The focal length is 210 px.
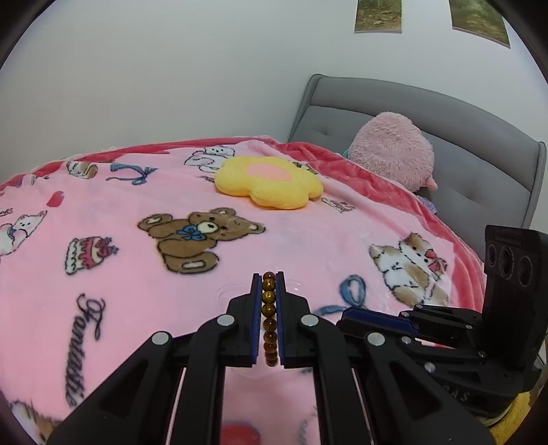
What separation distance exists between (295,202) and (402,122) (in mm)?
657

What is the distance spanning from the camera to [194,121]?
3.331ft

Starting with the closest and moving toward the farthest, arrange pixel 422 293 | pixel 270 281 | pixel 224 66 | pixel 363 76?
pixel 270 281
pixel 422 293
pixel 224 66
pixel 363 76

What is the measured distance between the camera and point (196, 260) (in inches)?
12.19

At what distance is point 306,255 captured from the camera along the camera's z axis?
1.237ft

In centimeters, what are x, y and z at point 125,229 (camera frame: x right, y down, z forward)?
(-27.4, -0.2, 32.9)

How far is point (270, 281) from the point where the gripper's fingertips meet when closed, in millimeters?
11

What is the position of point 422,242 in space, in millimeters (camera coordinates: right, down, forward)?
(399, 32, 455)

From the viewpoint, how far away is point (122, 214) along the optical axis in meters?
0.36

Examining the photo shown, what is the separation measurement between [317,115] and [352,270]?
1.22 metres

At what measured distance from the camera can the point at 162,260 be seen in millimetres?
288

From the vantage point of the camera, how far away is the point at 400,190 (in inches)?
26.80

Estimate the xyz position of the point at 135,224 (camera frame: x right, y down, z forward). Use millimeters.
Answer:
(-265, -12, 349)

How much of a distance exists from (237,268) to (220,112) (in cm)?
108.6

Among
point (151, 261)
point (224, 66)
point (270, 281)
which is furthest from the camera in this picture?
point (224, 66)

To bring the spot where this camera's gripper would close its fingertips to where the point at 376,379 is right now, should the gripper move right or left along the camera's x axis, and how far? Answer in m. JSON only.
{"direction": "right", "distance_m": 0.034}

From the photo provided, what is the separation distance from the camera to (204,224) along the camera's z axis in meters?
0.40

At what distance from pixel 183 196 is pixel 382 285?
47.7cm

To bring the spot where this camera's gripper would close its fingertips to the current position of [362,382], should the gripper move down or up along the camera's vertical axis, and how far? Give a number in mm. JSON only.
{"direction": "down", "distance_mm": 21}

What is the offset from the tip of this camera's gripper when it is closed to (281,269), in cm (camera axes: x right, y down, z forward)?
(1.7, 3.0, 20.6)

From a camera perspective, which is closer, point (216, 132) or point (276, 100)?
point (216, 132)

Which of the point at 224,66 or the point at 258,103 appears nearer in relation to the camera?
the point at 224,66

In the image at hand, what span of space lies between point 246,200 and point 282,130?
3.492 ft

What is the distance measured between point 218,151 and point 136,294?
730 mm

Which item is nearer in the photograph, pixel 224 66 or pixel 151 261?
pixel 151 261

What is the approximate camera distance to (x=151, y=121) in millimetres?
874

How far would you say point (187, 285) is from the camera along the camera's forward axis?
0.27 metres
